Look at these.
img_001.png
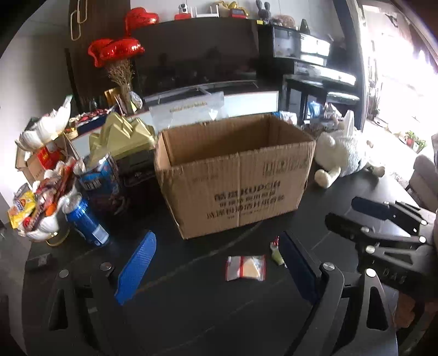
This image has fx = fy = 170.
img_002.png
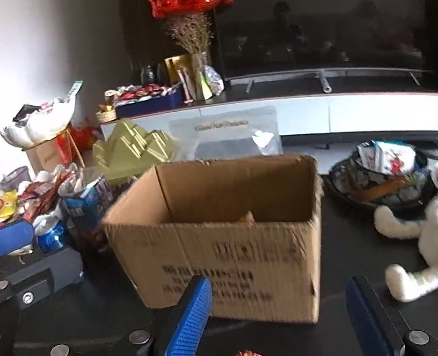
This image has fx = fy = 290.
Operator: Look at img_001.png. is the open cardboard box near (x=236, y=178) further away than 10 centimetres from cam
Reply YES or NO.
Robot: YES.
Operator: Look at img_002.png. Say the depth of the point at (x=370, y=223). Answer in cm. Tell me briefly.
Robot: It's roughly 41.9 centimetres from the lens.
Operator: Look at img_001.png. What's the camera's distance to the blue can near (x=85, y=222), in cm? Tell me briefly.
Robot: The camera is 23.1 centimetres from the blue can near (x=85, y=222).
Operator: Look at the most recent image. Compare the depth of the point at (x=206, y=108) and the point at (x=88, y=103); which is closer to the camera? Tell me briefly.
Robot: The nearer one is the point at (x=206, y=108).
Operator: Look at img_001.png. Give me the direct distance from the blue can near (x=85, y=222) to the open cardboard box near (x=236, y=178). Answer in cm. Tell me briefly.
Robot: 27.4 centimetres or so.
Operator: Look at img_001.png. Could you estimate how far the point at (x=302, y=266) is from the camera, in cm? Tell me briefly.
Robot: 7.4 centimetres or so.
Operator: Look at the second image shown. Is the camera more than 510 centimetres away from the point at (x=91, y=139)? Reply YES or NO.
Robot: NO.
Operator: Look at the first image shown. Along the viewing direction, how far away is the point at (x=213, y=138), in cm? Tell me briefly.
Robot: Estimated at 32.8 centimetres.
